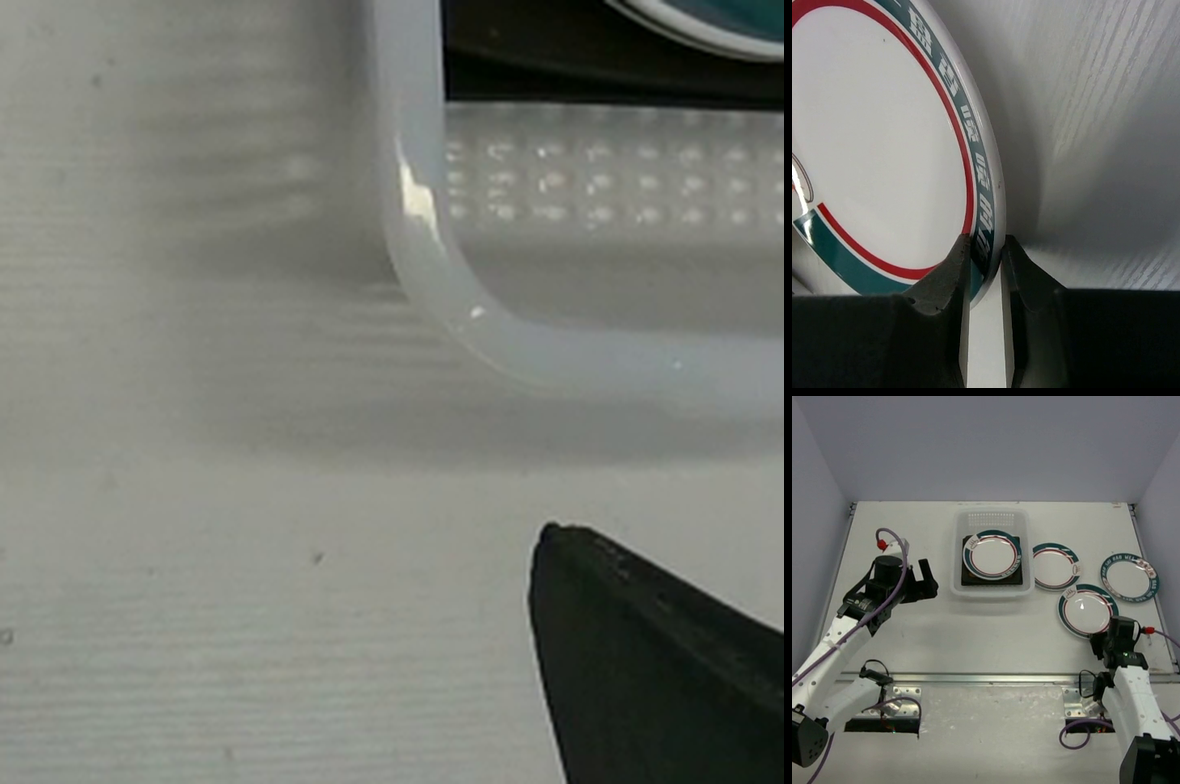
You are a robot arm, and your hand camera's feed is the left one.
From where the picture was taken, the spot at [674, 2] is about 12.6 inches away.
The Euclidean distance from the plastic bin near [677, 359] to the dark square plate near [710, 73] measures 4.4 inches.
Measured in 3D, the distance from the spot at [303, 677] to the spot at [475, 586] is 2.2 inches.
The estimated distance from the spot at [779, 385] to the spot at [138, 408] is 5.9 inches.
